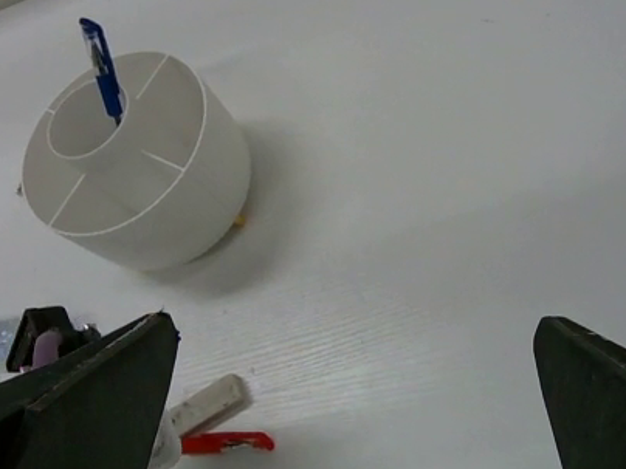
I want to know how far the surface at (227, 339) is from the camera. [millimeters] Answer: Looks like 439 millimeters.
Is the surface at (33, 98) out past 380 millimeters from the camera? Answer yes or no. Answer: Yes
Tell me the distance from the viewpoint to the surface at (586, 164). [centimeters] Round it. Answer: I'd say 40 centimeters.
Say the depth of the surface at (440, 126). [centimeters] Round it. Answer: 45 centimeters from the camera.
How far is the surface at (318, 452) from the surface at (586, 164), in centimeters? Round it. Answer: approx 26 centimeters
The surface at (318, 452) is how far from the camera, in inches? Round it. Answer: 15 inches from the camera.
